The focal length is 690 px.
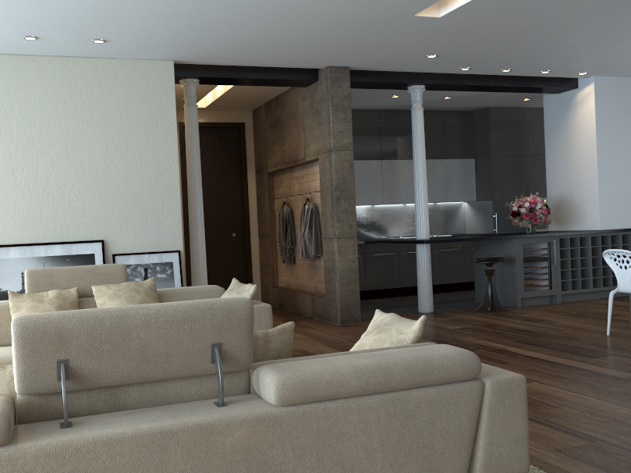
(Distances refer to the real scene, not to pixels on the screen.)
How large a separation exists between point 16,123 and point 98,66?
1000 mm

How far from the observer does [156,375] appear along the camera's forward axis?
2.30m

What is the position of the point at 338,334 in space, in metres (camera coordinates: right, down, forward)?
(0.25, 1.05, 7.45)

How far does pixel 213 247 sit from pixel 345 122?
345 centimetres

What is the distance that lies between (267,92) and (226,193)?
1946 mm

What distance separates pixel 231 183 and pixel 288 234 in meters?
1.61

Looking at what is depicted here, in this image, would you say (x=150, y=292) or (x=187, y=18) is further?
(x=187, y=18)

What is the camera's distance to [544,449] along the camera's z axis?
354cm

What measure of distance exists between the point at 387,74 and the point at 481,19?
87.8 inches

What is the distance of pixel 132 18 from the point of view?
5.78 m

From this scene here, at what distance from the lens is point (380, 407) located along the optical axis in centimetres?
238

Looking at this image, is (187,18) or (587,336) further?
(587,336)

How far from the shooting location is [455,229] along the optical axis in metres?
12.2

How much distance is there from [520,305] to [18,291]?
604 cm

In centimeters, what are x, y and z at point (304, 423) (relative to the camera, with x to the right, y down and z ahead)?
(-4, 62, 227)

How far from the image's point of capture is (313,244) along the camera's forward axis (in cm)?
856

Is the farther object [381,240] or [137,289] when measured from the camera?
[381,240]

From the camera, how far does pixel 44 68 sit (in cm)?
677

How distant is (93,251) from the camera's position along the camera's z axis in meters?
6.91

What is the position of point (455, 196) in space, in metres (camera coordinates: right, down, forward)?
(2.34, -0.67, 11.76)

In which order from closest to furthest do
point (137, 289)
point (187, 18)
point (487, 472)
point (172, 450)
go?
point (172, 450) → point (487, 472) → point (137, 289) → point (187, 18)

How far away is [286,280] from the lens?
390 inches

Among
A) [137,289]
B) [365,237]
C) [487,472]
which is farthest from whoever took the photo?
[365,237]
